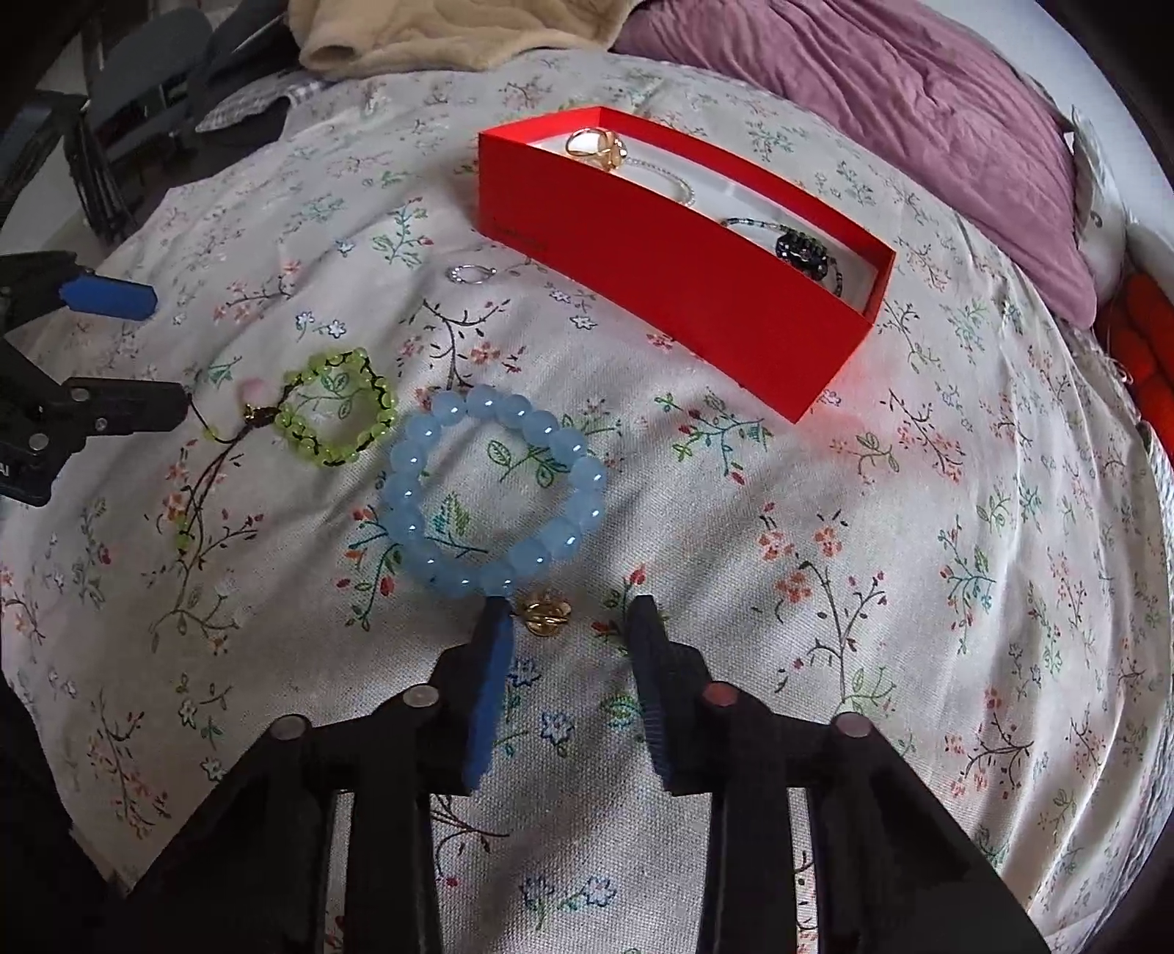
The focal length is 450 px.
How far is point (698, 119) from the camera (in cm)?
27.3
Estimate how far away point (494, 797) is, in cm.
9.6
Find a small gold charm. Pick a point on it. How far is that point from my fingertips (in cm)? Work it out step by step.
Where the fingertips would meet: pixel (578, 621), depth ≈ 12.9 cm
Small gold charm: pixel (544, 614), depth ≈ 12.4 cm
Forward = object depth − fingertip depth = 12.4 − 12.9 = -0.5 cm
Right of the fingertips ≈ -1.0 cm
Down from the fingertips ≈ -0.3 cm
Distance = √(forward² + right² + down²) = √((-0.5)² + (-1.0)² + (-0.3)²) = 1.2 cm
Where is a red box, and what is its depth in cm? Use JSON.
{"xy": [748, 312], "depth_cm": 14.4}
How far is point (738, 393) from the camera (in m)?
0.166
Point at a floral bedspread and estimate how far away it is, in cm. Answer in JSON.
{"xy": [939, 555], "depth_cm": 13.7}
